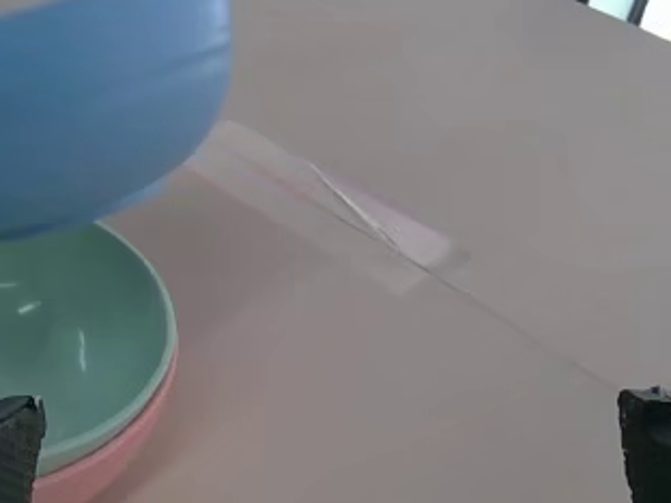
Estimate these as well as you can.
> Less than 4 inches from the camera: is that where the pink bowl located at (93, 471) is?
no
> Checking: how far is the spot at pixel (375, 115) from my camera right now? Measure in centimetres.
It's roughly 54.9 centimetres from the lens.
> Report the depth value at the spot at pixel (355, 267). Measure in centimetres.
I'd estimate 42.8 centimetres.
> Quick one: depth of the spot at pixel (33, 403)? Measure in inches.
About 3.7 inches from the camera.
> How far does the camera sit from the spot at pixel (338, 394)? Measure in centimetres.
About 36.0 centimetres.
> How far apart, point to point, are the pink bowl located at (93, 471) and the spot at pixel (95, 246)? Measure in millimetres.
92 millimetres
